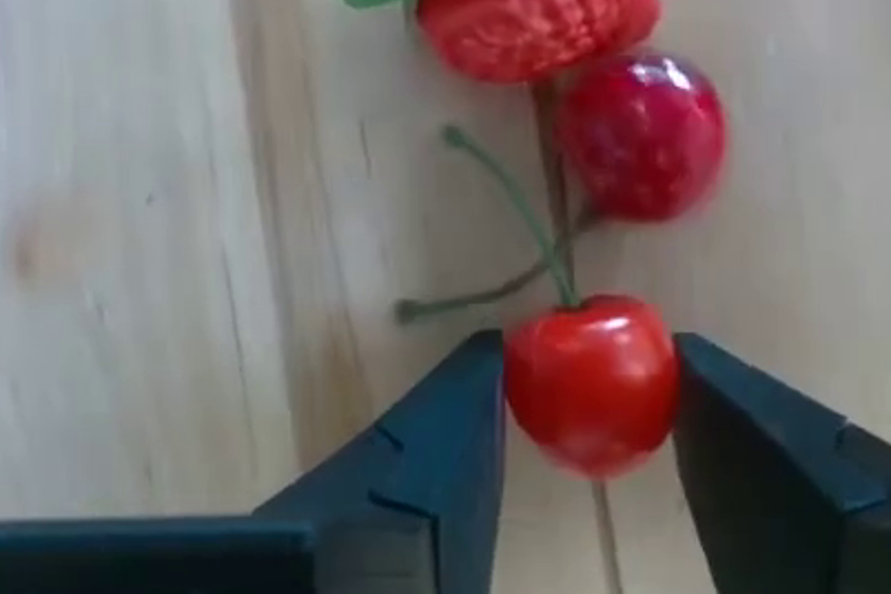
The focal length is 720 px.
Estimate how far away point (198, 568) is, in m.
0.034
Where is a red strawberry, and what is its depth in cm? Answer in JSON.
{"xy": [541, 1], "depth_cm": 9.0}
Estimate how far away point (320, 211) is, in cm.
11.0
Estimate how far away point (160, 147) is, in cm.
10.8
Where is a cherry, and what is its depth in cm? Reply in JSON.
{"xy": [639, 120], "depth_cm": 9.9}
